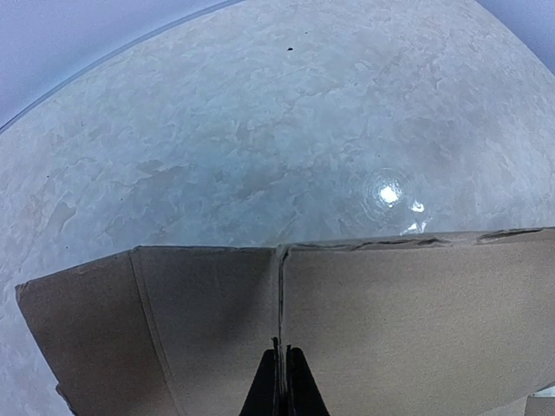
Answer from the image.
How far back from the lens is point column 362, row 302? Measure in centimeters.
about 23.4 cm

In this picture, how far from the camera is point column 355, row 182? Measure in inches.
about 10.9 in

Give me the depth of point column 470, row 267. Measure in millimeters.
about 241 mm

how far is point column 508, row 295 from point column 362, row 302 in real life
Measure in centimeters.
about 15.7 cm

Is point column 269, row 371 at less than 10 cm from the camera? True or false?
true

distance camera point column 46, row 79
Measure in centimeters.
about 32.7 cm

